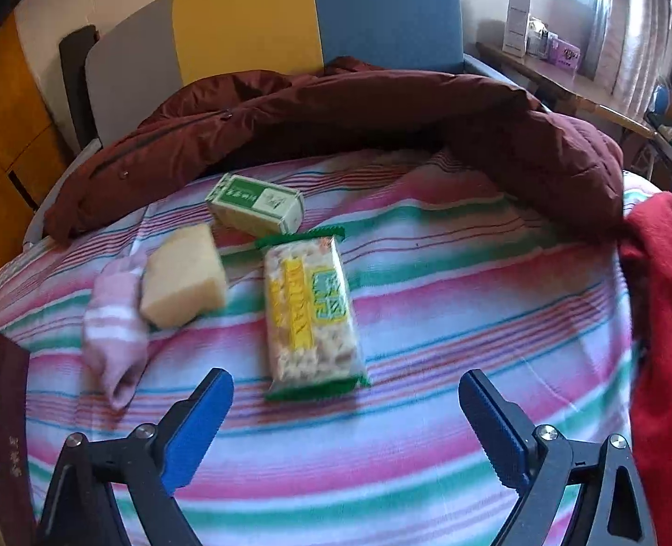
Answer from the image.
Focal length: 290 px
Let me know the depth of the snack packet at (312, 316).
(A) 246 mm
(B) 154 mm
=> B
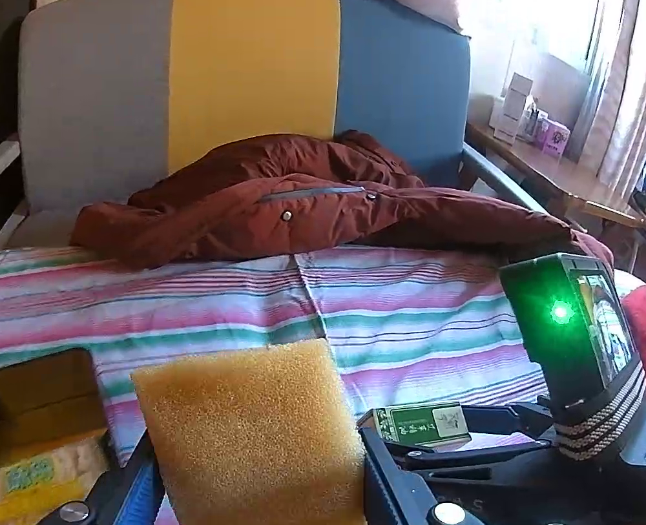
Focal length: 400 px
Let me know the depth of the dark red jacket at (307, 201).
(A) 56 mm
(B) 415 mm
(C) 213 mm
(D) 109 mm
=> B
